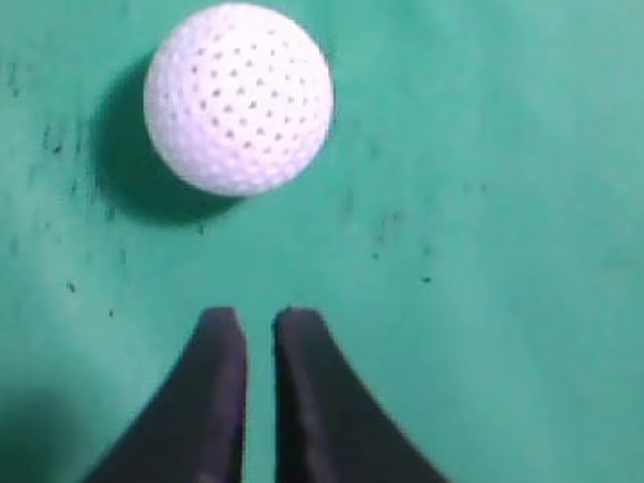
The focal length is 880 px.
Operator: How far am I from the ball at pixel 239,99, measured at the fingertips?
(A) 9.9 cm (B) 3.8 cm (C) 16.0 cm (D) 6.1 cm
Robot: D
